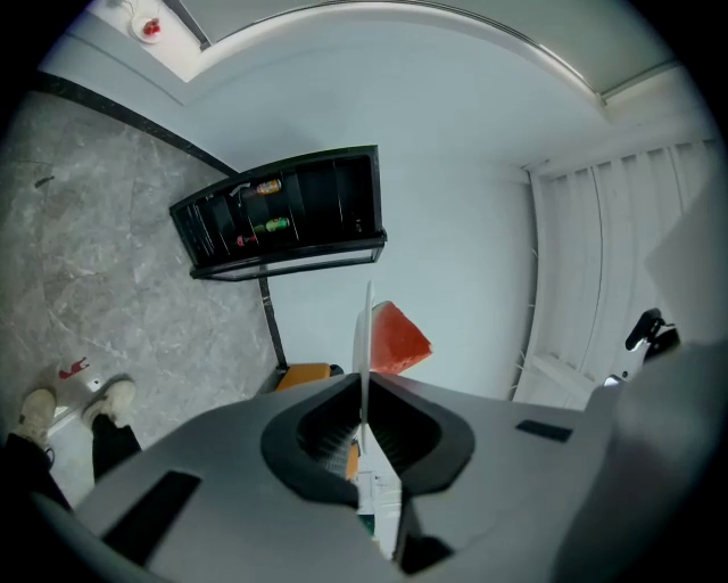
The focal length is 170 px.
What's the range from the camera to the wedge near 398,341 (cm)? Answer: 14.5 centimeters
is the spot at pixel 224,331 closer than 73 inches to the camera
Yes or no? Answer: yes
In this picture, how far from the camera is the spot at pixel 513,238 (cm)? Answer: 124.4 centimeters
